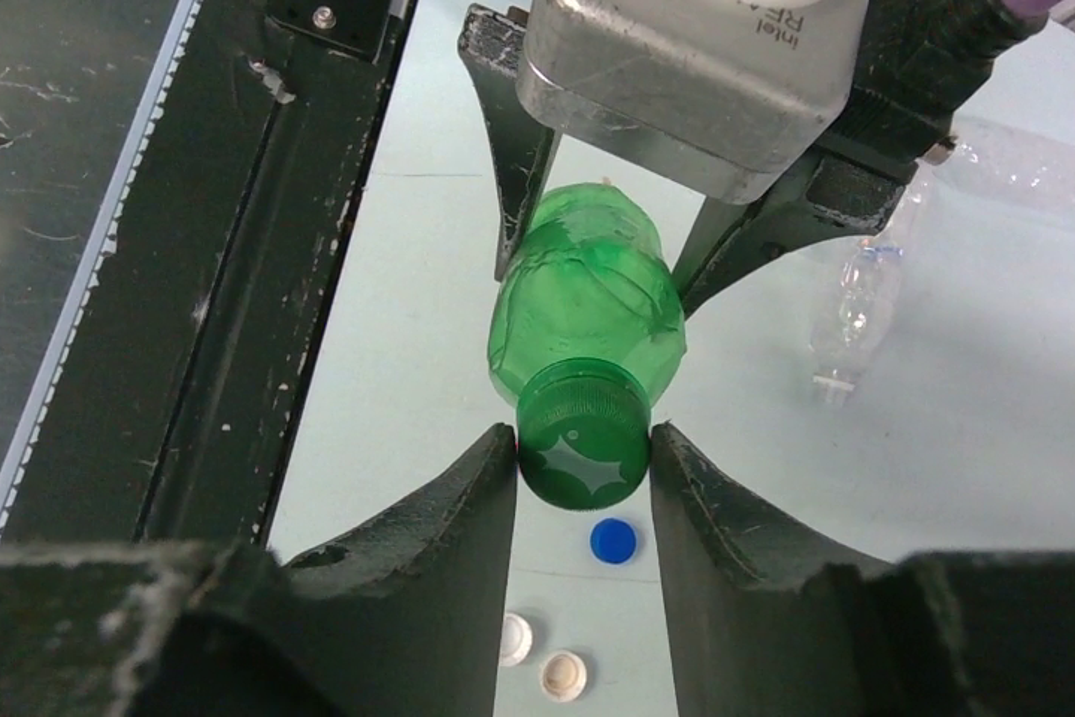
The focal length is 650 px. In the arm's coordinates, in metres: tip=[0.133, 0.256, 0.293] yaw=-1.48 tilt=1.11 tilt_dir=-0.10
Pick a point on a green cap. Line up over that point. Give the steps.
Green cap: pixel (584, 402)
Spot straight below the gripper: (580, 436)
Error right in the picture ≈ -0.003 m
Error up in the picture ≈ 0.006 m
Picture right, in the arm's axes = (cos(yaw), sin(yaw)) = (cos(-1.48), sin(-1.48)) = (0.091, -0.996)
Picture up, in the arm's axes = (-sin(yaw), cos(yaw)) = (0.996, 0.091)
Move = error right · picture right + error up · picture up = -0.003 · (0.091, -0.996) + 0.006 · (0.996, 0.091) = (0.006, 0.004) m
Goal = tip + move = (0.133, 0.256) + (0.006, 0.004) = (0.139, 0.260) m
Length of the move = √(0.006² + 0.004²) = 0.007 m
Lined up before moving (within 0.02 m)? 0.007 < 0.02, so yes
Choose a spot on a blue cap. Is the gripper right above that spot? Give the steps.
Blue cap: pixel (611, 534)
Spot straight below the gripper: (580, 436)
Error right in the picture ≈ 0.122 m
Error up in the picture ≈ -0.044 m
Picture right, in the arm's axes = (cos(yaw), sin(yaw)) = (cos(-1.48), sin(-1.48)) = (0.091, -0.996)
Picture up, in the arm's axes = (-sin(yaw), cos(yaw)) = (0.996, 0.091)
Move = error right · picture right + error up · picture up = 0.122 · (0.091, -0.996) + (-0.044) · (0.996, 0.091) = (-0.033, -0.126) m
Goal = tip + move = (0.133, 0.256) + (-0.033, -0.126) = (0.100, 0.130) m
Length of the move = √((-0.033)² + (-0.126)²) = 0.130 m
Lined up (within 0.02 m)? 0.130 ≥ 0.02, so no
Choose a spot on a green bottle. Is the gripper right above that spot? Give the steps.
Green bottle: pixel (589, 336)
Spot straight below the gripper: (580, 436)
Error right in the picture ≈ 0.009 m
Error up in the picture ≈ 0.028 m
Picture right, in the arm's axes = (cos(yaw), sin(yaw)) = (cos(-1.48), sin(-1.48)) = (0.091, -0.996)
Picture up, in the arm's axes = (-sin(yaw), cos(yaw)) = (0.996, 0.091)
Move = error right · picture right + error up · picture up = 0.009 · (0.091, -0.996) + 0.028 · (0.996, 0.091) = (0.029, -0.006) m
Goal = tip + move = (0.133, 0.256) + (0.029, -0.006) = (0.162, 0.250) m
Length of the move = √(0.029² + (-0.006)²) = 0.030 m
Lined up (within 0.02 m)? 0.030 ≥ 0.02, so no
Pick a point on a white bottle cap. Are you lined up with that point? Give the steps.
White bottle cap: pixel (518, 634)
Spot straight below the gripper: (580, 436)
Error right in the picture ≈ 0.060 m (as if seen from straight overhead; perspective puts the point's pixel left of the landing spot)
Error up in the picture ≈ -0.106 m
Picture right, in the arm's axes = (cos(yaw), sin(yaw)) = (cos(-1.48), sin(-1.48)) = (0.091, -0.996)
Picture up, in the arm's axes = (-sin(yaw), cos(yaw)) = (0.996, 0.091)
Move = error right · picture right + error up · picture up = 0.060 · (0.091, -0.996) + (-0.106) · (0.996, 0.091) = (-0.100, -0.069) m
Goal = tip + move = (0.133, 0.256) + (-0.100, -0.069) = (0.033, 0.187) m
Length of the move = √((-0.100)² + (-0.069)²) = 0.121 m
Lined up (within 0.02 m)? 0.121 ≥ 0.02, so no
